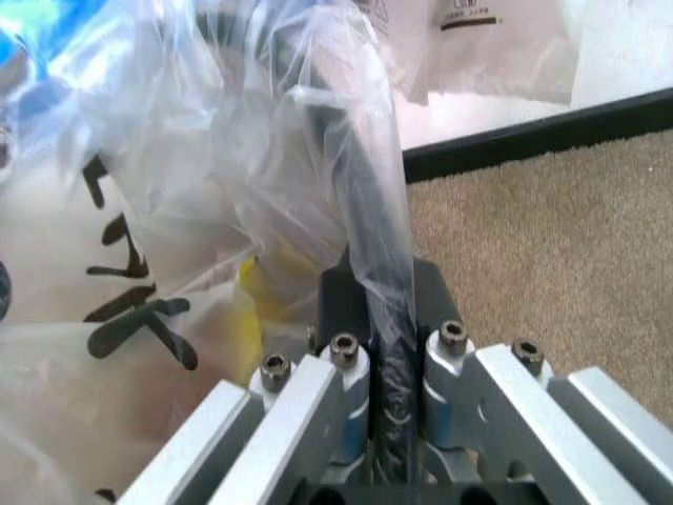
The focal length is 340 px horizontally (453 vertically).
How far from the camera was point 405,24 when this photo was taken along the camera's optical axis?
0.906 feet

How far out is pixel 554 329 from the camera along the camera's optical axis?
39.1cm

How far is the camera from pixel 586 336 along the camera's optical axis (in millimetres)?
380

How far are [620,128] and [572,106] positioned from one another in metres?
0.08

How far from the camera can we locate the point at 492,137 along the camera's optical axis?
1.519 feet

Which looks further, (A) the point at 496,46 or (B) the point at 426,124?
(B) the point at 426,124

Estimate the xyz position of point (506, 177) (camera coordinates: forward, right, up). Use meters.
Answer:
(0.481, 0.250, 0.080)

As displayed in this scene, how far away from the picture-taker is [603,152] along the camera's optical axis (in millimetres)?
457

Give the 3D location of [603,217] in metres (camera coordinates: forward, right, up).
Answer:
(0.426, 0.345, 0.034)

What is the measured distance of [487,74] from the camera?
24.9 cm

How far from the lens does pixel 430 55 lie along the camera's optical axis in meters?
0.27

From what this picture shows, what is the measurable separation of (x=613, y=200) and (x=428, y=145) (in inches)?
9.39

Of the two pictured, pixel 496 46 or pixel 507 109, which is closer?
pixel 496 46

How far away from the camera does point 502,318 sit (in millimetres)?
412

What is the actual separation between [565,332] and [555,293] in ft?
0.13

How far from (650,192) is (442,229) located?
0.25 metres

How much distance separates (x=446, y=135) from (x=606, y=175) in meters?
0.21

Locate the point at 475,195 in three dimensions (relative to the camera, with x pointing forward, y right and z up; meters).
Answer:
(0.484, 0.207, 0.062)

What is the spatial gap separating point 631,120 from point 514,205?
6.47 inches

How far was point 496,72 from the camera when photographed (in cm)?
24.2

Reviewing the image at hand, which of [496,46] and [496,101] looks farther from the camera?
[496,101]
